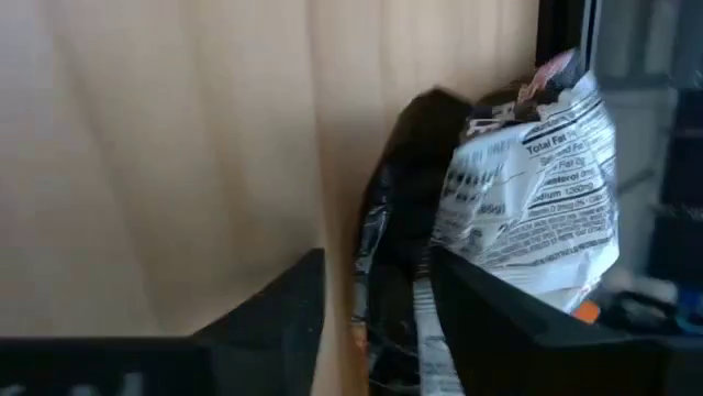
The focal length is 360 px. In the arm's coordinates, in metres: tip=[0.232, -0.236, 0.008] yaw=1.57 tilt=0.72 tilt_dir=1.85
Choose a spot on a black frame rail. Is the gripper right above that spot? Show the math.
Black frame rail: at (566, 32)
Spot straight below the gripper: (383, 260)
Offset right in the image ~ 0.113 m
Offset up in the image ~ 0.084 m
Image right, in the arm's axes = (cos(yaw), sin(yaw)) = (cos(1.57), sin(1.57)) = (0.001, 1.000)
Image up, in the arm's axes = (-sin(yaw), cos(yaw)) = (-1.000, 0.001)
Move = offset right * image right + offset up * image up = 0.113 * (0.001, 1.000) + 0.084 * (-1.000, 0.001) = (-0.084, 0.113) m
New position = tip + move = (0.232, -0.236) + (-0.084, 0.113) = (0.148, -0.123) m
Length of the move = sqrt((-0.084)**2 + 0.113**2) = 0.141 m
Lined up (within 0.02 m)? 0.141 >= 0.02, so no
